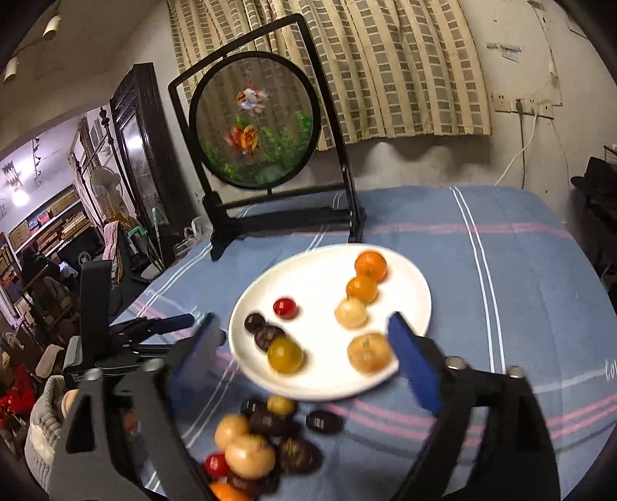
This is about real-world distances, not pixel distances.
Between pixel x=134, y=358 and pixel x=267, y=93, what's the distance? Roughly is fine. Roughly 444 mm in a straight line.
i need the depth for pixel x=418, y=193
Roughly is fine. Estimated at 498 mm.
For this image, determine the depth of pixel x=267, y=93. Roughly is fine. Pixel x=267, y=93 sits about 362 mm away.
